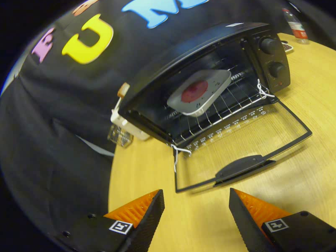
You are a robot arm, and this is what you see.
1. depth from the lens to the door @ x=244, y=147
236 millimeters.
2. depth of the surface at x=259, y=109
257 millimeters.
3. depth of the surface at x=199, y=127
328 millimeters.
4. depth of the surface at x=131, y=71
625 millimeters.
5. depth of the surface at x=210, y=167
264 millimeters.
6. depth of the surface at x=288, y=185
125 millimeters.
